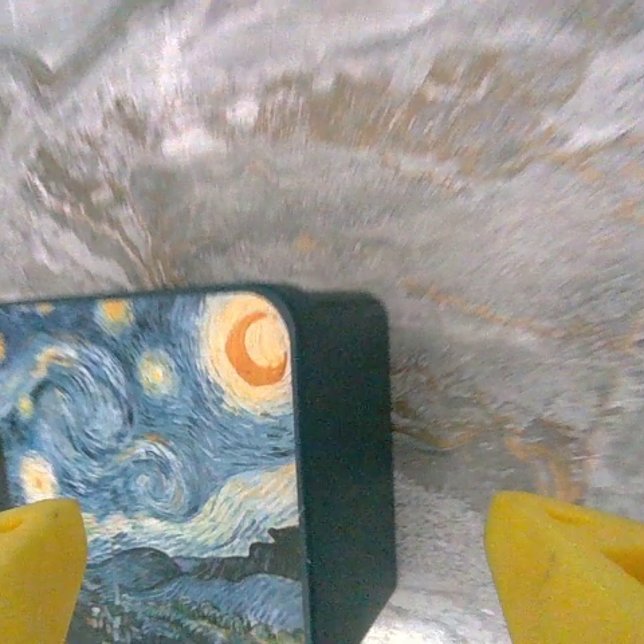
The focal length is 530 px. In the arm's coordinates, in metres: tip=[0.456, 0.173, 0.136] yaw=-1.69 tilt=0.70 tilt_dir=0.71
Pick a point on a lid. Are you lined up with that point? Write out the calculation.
Lid: pixel (145, 444)
Where the gripper would land if lowered vertically: (448, 419)
Gap right in the image ~ -0.073 m
Gap up in the image ~ -0.001 m
Image right, in the arm's axes = (cos(yaw), sin(yaw)) = (cos(-1.69), sin(-1.69)) = (-0.119, -0.993)
Image up, in the arm's axes = (-sin(yaw), cos(yaw)) = (0.993, -0.119)
Move = gap right * image right + gap up * image up = -0.073 * (-0.119, -0.993) + (-0.001) * (0.993, -0.119) = (0.008, 0.073) m
Goal = tip + move = (0.456, 0.173) + (0.008, 0.073) = (0.464, 0.246) m
Distance to move = sqrt(0.008**2 + 0.073**2) = 0.073 m
Lined up (within 0.02 m)? 0.073 >= 0.02, so no
